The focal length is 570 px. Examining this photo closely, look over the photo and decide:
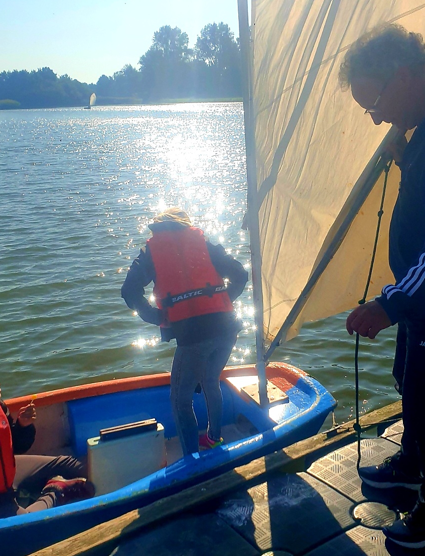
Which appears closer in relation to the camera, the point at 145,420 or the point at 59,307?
the point at 145,420

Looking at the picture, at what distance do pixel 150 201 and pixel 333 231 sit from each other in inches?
602

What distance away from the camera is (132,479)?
406 cm

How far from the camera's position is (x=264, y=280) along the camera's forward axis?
3.71 meters

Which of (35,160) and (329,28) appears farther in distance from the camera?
(35,160)

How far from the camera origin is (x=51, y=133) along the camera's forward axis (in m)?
48.9

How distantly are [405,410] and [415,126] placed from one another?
1182 millimetres

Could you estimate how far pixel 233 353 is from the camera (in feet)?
25.4

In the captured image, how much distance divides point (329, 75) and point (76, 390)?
3.23 meters

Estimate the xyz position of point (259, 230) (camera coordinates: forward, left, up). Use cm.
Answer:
(360, -30, 30)

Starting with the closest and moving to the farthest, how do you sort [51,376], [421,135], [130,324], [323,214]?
[421,135] < [323,214] < [51,376] < [130,324]

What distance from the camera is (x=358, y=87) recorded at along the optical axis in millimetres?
2231

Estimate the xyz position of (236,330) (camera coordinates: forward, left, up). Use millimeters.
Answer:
(3932, -166, -361)

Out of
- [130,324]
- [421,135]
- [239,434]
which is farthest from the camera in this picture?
[130,324]

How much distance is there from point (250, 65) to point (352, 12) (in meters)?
0.68

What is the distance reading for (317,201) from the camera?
3200 millimetres

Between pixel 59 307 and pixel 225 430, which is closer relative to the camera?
pixel 225 430

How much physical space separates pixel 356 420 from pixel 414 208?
5.13 feet

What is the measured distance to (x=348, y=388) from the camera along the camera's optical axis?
648 cm

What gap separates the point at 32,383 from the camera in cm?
691

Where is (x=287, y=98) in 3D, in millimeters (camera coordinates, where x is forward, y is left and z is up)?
(3122, -405, 974)

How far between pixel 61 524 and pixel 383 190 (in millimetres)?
2608

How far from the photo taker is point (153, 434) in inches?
159
